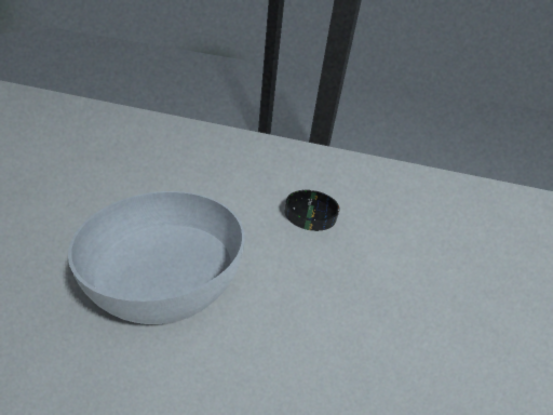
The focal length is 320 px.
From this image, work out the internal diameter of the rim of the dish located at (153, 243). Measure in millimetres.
133mm
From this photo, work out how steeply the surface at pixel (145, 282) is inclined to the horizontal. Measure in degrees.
0°
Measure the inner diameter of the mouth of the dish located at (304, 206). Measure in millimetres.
61mm
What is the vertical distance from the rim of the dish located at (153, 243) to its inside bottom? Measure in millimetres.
37mm
